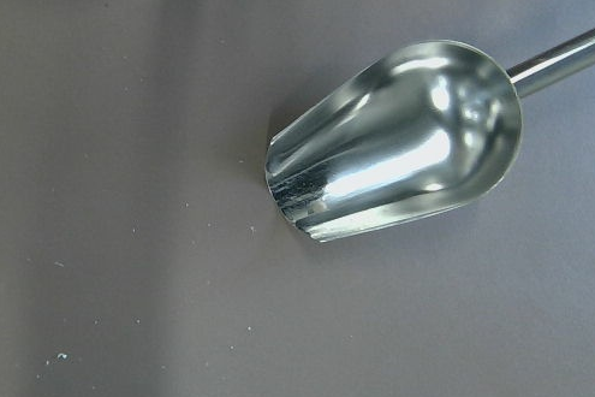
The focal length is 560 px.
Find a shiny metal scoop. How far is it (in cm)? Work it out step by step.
Location: (417, 135)
Edges: (422, 44), (467, 201)
Apparent size = √((467 − 422)² + (201 − 44)²) = 163 px
Real size ≈ 9.5 cm
Depth = focal length × real size ÷ apparent size = 560 × 9.5 ÷ 163 = 32.6 cm
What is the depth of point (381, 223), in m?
0.34
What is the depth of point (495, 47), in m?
0.36
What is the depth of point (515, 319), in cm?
35.4
